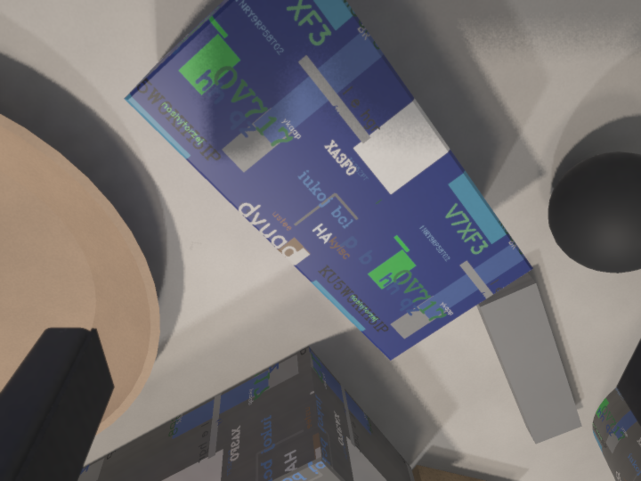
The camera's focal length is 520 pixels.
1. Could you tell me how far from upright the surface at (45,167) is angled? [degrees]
55
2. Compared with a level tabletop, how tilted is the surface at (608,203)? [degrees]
50
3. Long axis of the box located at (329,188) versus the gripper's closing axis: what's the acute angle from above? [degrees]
51
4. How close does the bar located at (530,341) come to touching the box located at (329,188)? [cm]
3
